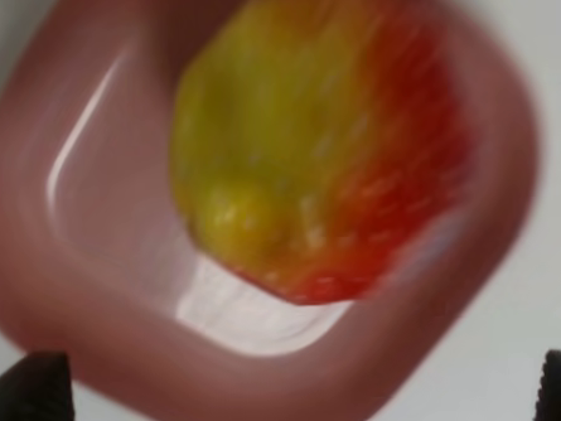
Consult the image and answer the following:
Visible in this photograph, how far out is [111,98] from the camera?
0.193 m

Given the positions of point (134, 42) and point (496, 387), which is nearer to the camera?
point (134, 42)

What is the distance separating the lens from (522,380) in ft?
0.770

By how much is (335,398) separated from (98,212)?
0.090 meters

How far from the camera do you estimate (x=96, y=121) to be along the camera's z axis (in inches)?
7.68

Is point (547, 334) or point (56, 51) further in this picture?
point (547, 334)

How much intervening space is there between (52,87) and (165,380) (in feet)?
0.288

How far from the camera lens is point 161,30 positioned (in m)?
0.190

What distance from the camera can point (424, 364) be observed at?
0.755ft

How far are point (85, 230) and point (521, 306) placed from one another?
4.99 inches

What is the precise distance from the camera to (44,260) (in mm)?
205

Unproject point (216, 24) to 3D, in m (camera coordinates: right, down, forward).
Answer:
(-0.016, -0.046, 0.191)

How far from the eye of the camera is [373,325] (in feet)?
0.738

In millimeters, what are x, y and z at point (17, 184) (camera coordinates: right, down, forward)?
(-67, -7, 196)

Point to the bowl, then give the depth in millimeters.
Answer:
[71,279], 208 millimeters

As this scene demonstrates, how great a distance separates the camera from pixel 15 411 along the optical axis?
0.315ft

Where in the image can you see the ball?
[313, 141]
